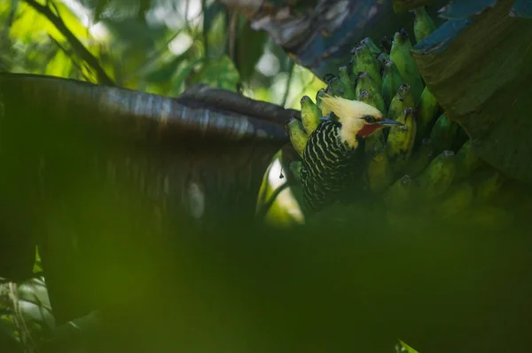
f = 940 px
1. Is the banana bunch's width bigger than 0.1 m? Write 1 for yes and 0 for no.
1
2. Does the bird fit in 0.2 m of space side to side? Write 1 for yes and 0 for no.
1
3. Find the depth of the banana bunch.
1.3 m
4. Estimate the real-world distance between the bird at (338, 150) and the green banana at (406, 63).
0.2 m
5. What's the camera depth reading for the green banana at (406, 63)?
1.3 m
